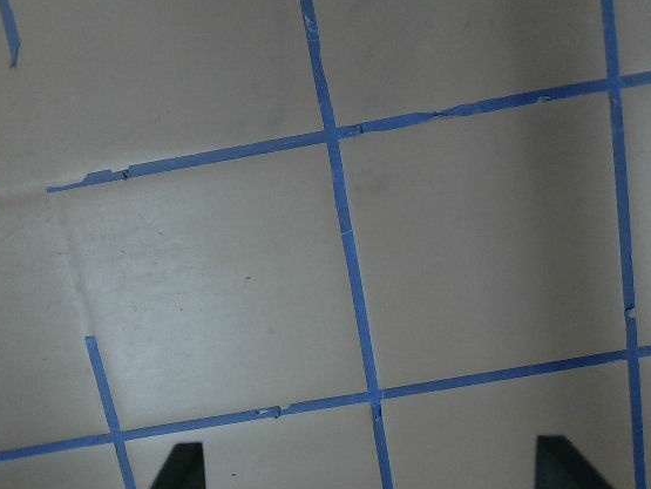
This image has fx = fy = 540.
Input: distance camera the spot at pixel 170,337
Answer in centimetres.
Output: 49.8
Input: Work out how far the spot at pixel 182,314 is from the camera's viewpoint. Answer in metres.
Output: 0.494
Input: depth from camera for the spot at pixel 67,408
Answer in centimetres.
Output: 51.0
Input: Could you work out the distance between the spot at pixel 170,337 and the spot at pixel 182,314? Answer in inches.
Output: 1.0
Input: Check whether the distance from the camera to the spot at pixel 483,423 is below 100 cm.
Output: Yes
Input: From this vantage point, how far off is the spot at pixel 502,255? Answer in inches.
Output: 19.1
